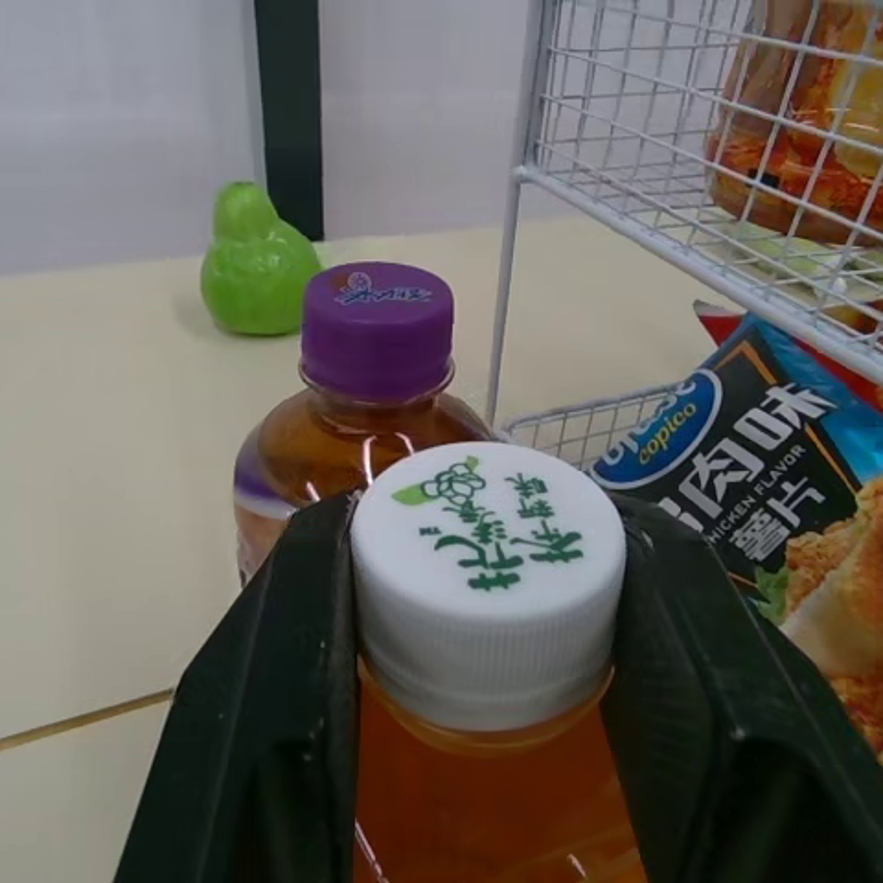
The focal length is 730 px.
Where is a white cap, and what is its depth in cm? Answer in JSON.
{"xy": [490, 561], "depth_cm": 7.6}
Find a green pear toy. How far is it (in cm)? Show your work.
Position in the image: (252, 258)
Edges: (245, 335), (273, 208)
Size in the image = sqrt((273 - 245)^2 + (335 - 208)^2) = 130 px
Real size: about 7.7 cm
Distance = focal length * real size / size in the image = 730 * 7.7 / 130 = 43.2 cm
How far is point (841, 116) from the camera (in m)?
0.160
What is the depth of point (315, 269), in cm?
44.3
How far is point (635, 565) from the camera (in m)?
0.077
